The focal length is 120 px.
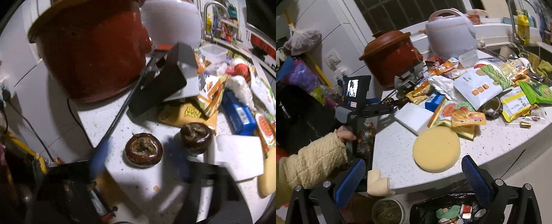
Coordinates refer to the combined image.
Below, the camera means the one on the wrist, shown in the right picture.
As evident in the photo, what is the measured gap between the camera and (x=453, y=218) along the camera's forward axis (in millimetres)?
533

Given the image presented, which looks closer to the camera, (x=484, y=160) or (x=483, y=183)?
(x=483, y=183)

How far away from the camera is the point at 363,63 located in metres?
0.581

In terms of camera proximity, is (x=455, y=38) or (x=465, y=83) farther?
(x=455, y=38)

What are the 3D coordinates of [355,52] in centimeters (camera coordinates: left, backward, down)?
(30.7, -53.2, -32.6)

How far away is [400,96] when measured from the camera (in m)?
0.413

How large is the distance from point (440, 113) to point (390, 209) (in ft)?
3.113

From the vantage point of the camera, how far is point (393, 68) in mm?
410

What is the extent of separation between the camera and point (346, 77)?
1.880 feet

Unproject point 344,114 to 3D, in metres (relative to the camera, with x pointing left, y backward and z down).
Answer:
(0.155, -0.235, 0.002)

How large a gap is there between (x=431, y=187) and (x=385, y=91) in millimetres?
409

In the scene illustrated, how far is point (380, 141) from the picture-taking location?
0.961 feet

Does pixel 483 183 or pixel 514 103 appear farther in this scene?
pixel 514 103

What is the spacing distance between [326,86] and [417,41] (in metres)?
0.546

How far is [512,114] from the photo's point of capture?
18.4 centimetres

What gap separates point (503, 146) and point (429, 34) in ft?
1.485

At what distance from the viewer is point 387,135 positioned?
30.1cm

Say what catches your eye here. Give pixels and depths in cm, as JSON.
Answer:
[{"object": "white rice cooker", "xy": [449, 36], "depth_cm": 36.0}, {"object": "black trash bag", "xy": [426, 221], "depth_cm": 44.0}, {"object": "white block", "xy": [412, 117], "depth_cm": 28.0}, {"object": "counter", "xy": [396, 143], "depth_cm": 26.8}, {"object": "yellow round sponge", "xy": [436, 148], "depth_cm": 19.8}]
